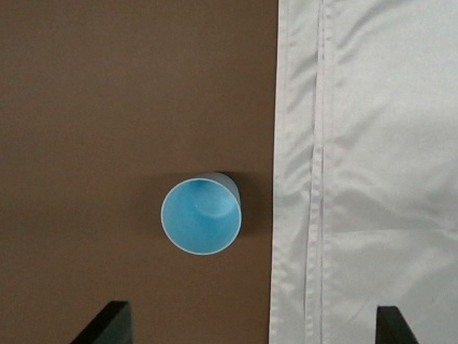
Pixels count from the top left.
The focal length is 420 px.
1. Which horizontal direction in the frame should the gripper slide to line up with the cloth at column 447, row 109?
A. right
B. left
A. right
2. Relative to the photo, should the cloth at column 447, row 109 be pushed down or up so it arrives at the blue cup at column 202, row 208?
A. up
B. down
B. down
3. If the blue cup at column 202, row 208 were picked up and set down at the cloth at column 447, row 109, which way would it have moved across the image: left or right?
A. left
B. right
B. right
